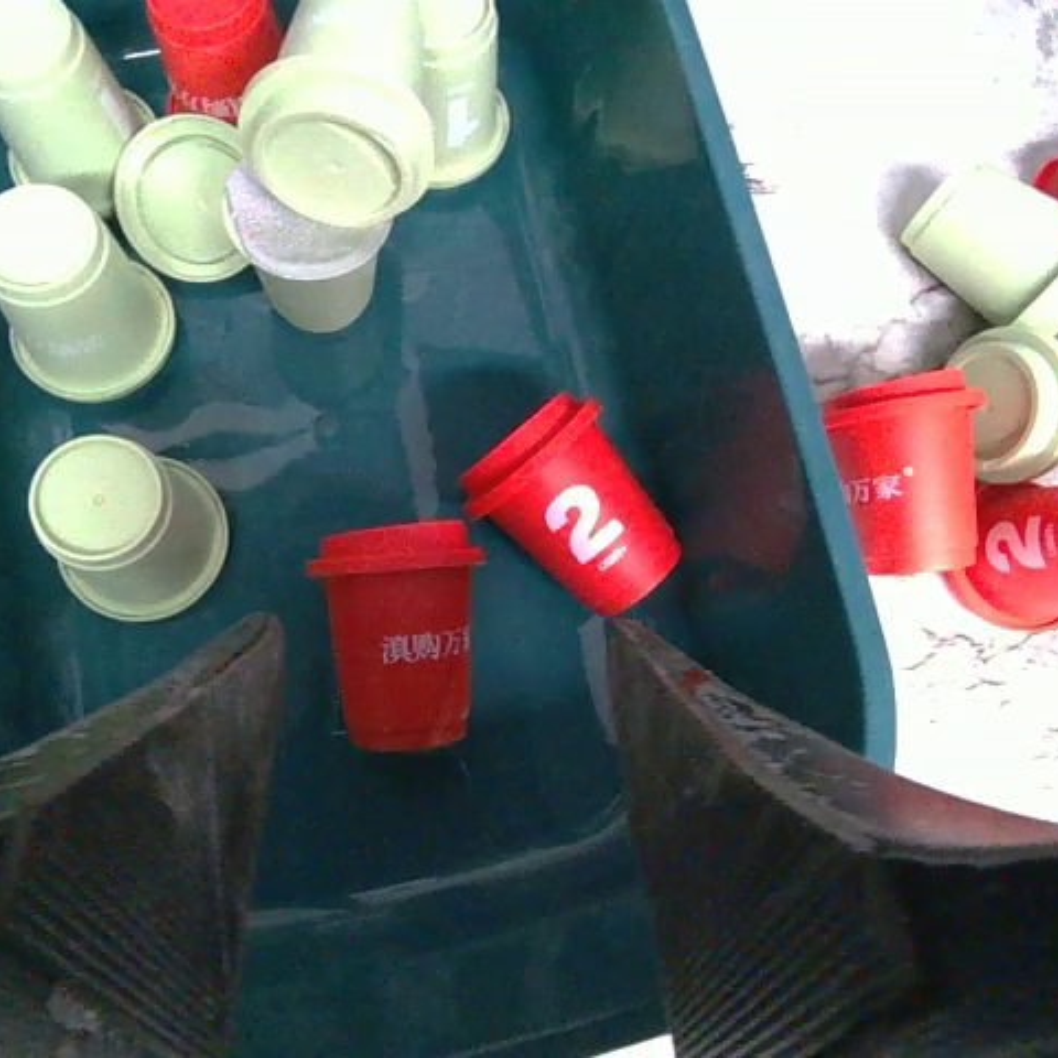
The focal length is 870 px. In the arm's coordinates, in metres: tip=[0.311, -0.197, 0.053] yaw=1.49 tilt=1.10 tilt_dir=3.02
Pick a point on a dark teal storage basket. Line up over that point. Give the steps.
Dark teal storage basket: pixel (450, 902)
Spot straight below the gripper: (412, 646)
Offset right in the image ≈ 0.009 m
Offset up in the image ≈ -0.051 m
Image right, in the arm's axes = (cos(yaw), sin(yaw)) = (cos(1.49), sin(1.49)) = (0.081, 0.997)
Image up, in the arm's axes = (-sin(yaw), cos(yaw)) = (-0.997, 0.081)
Move = offset right · image right + offset up · image up = 0.009 · (0.081, 0.997) + (-0.051) · (-0.997, 0.081) = (0.052, 0.005) m
New position = tip + move = (0.311, -0.197) + (0.052, 0.005) = (0.363, -0.192) m
Length of the move = √(0.052² + 0.005²) = 0.052 m
Lined up to begin with (within 0.02 m)? 0.052 ≥ 0.02, so no
